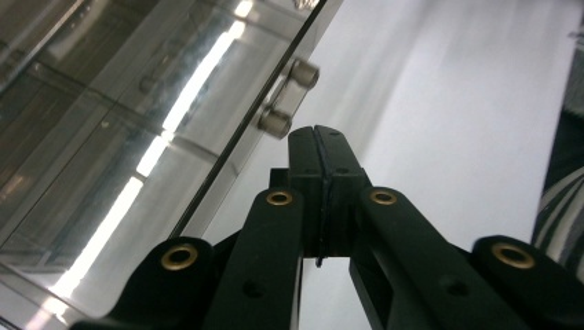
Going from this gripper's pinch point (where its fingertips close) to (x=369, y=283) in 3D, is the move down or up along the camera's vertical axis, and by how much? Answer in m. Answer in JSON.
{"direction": "down", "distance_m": 0.029}

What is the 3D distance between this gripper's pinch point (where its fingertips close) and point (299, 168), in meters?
0.023

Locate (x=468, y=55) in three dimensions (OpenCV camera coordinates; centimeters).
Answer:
(13.3, -8.3, 22.4)

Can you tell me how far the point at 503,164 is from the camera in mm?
196

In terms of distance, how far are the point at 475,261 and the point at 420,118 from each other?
164mm

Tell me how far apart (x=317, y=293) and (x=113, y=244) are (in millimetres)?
129

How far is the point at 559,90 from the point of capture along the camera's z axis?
0.697ft

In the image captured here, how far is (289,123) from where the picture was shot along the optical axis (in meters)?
0.109

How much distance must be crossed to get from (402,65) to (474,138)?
7.3 cm

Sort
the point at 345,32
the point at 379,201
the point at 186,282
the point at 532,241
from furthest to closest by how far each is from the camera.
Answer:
the point at 345,32 > the point at 532,241 > the point at 379,201 > the point at 186,282

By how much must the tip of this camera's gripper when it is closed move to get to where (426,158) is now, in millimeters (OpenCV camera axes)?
(80, -6, 88)

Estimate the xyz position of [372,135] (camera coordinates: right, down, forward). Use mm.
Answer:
(55, -21, 205)

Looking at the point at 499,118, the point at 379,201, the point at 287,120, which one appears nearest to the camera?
the point at 379,201

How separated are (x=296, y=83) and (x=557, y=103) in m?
0.203

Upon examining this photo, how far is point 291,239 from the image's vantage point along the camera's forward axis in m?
0.064

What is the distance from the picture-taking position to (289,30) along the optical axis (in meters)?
0.234

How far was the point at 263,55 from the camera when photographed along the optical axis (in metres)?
0.228

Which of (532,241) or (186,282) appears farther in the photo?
(532,241)

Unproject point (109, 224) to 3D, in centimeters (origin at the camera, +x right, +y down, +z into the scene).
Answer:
(-11.6, 3.8, 18.8)

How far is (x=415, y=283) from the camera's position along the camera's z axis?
5.2 centimetres

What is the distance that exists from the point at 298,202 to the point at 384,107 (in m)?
0.157

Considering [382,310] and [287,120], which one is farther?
[287,120]

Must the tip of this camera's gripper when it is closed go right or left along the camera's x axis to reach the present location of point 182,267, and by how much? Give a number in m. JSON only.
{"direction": "left", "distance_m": 0.031}

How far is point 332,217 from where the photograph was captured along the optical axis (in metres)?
0.087

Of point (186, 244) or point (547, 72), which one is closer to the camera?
point (186, 244)

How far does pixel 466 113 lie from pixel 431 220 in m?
0.082

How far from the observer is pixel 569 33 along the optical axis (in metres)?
0.227
